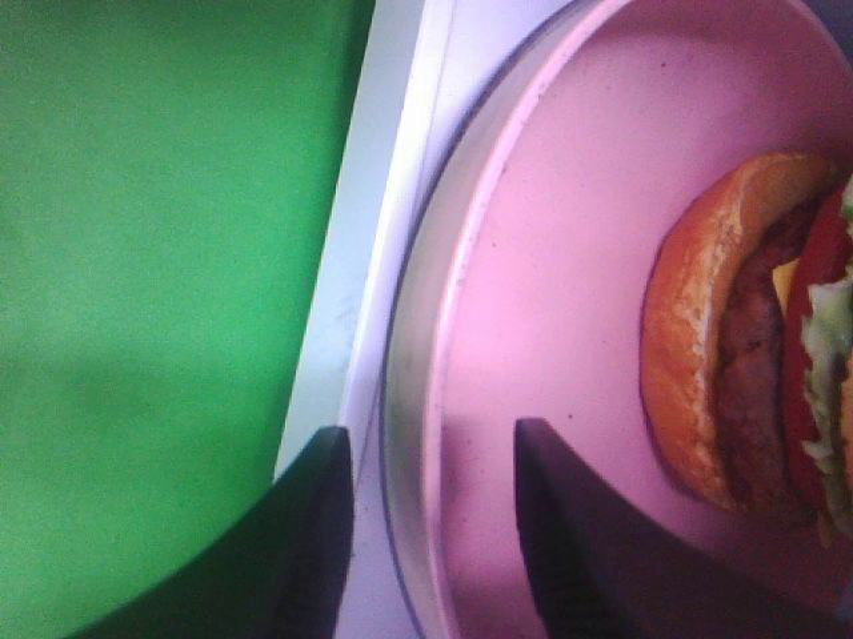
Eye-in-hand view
Input: Locate the burger and estimate the distance from the camera (cm).
Output: x=745, y=388, 18.6 centimetres
Input: How far ahead along the tool axis is the pink plate at x=560, y=306 from the TCP?
Output: 7.3 centimetres forward.
